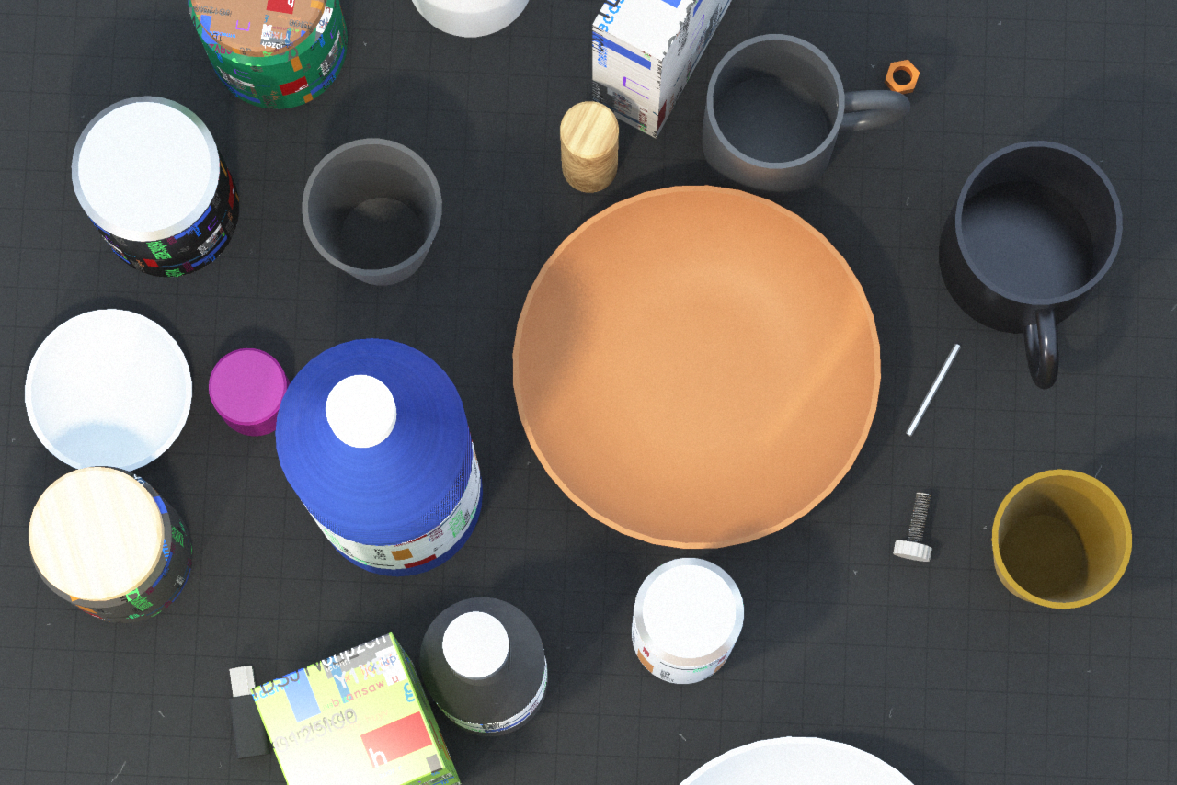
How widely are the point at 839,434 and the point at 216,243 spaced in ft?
1.11

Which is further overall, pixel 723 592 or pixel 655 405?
pixel 655 405

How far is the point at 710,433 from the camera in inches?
74.45

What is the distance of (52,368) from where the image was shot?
1.89 m

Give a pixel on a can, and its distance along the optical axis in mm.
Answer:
(155, 186), 1803 mm

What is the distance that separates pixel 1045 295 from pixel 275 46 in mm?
426

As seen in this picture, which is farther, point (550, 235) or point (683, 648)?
point (550, 235)

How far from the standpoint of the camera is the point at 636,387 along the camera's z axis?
189.5cm

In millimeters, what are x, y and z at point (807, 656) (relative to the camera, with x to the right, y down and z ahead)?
(114, 137, 1878)

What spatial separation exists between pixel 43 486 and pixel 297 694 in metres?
0.28

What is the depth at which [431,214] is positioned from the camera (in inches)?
72.85

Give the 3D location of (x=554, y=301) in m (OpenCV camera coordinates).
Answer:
(-0.017, -0.047, 1.880)

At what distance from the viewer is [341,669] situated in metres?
1.68

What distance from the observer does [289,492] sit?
1.89m

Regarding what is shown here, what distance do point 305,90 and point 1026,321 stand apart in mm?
393

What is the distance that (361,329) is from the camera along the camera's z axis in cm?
190.3

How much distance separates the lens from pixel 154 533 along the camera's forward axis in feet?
5.80
